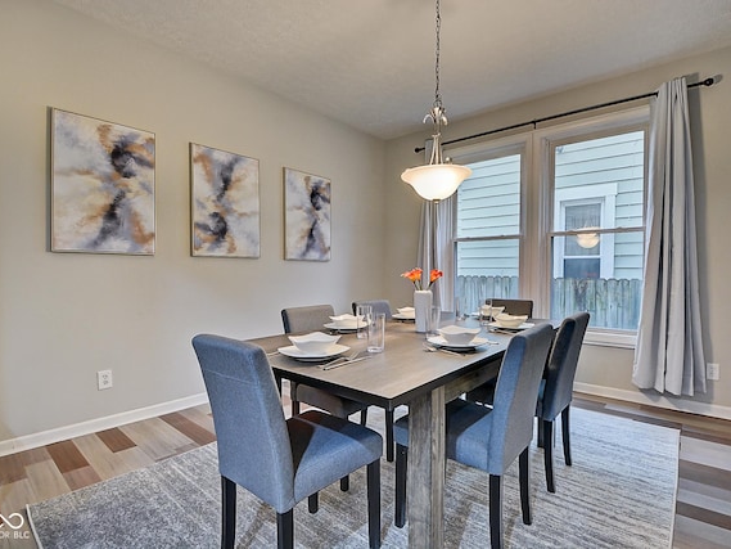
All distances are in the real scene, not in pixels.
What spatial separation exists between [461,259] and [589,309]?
1.35 meters

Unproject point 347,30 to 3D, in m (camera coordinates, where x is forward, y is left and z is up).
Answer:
(2.58, 0.12, 1.62)

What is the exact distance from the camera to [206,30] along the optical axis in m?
2.63

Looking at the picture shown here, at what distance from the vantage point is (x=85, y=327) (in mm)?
2563

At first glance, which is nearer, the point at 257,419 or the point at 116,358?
the point at 257,419

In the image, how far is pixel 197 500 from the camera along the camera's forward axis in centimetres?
184

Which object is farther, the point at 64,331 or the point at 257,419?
the point at 64,331

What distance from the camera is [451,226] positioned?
422 cm

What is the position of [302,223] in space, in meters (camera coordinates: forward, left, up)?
(3.79, 0.60, 0.50)

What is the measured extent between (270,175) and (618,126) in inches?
120

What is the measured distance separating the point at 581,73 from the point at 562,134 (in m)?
0.51

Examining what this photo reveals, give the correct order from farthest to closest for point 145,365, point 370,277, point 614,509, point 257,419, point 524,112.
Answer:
point 370,277 → point 524,112 → point 145,365 → point 614,509 → point 257,419

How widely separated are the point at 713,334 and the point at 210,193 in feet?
13.0

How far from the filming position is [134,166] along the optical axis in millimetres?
2714

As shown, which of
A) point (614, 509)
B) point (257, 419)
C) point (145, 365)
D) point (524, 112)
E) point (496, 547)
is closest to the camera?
point (257, 419)

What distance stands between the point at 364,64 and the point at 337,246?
1.79m

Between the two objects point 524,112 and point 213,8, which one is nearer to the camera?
point 213,8

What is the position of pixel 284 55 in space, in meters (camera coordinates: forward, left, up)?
(2.92, 0.60, 1.62)

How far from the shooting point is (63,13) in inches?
96.0

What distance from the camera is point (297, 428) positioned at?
1.51 meters

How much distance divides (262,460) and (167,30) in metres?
2.80

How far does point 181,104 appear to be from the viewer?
2.99 meters

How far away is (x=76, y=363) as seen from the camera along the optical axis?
253cm
